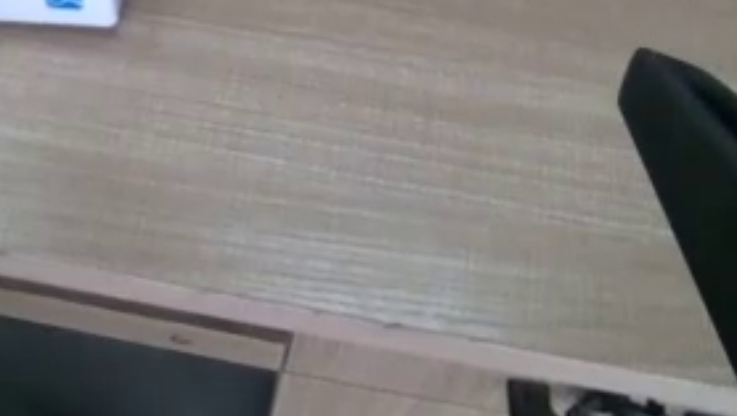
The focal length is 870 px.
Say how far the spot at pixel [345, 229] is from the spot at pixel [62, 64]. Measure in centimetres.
15.6
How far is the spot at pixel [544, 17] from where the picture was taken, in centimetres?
45.4
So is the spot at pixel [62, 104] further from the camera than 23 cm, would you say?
yes
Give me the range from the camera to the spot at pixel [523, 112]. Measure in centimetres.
42.6
